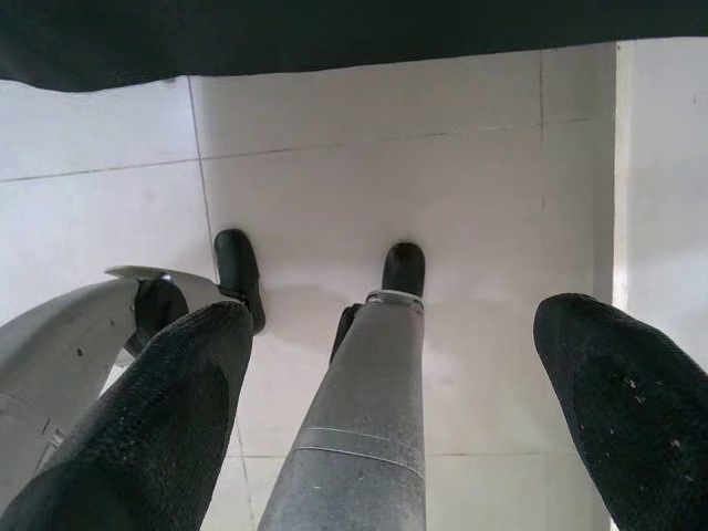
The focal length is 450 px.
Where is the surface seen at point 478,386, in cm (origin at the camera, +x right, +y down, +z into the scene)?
(18.8, 19.8, 71.1)

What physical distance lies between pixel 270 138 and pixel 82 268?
0.38 meters

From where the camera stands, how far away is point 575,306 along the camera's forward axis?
8.9 cm

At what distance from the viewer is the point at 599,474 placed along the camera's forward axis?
3.03 inches

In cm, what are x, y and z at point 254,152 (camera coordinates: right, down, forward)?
(-15.6, -16.4, 66.9)

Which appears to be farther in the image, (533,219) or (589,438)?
(533,219)

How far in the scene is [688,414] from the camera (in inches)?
2.38

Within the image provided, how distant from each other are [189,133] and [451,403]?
0.58m

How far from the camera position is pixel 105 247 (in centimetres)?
71.3

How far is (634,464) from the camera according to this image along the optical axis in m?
0.07

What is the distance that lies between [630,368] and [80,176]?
2.633 ft

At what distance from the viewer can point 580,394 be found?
83 millimetres

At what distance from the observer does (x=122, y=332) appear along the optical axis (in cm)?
38.5

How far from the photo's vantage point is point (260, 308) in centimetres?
71.9

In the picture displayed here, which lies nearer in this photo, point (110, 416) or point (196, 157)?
point (110, 416)

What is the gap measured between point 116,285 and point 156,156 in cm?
35.1

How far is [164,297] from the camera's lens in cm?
46.1

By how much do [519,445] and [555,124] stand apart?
0.50 meters

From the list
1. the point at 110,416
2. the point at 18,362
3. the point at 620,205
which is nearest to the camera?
the point at 110,416

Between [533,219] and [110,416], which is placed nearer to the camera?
[110,416]

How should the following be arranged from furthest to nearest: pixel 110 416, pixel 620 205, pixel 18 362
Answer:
pixel 620 205
pixel 18 362
pixel 110 416

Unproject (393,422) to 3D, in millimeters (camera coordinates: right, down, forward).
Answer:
(17, 81, 226)

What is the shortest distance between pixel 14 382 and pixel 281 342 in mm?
476
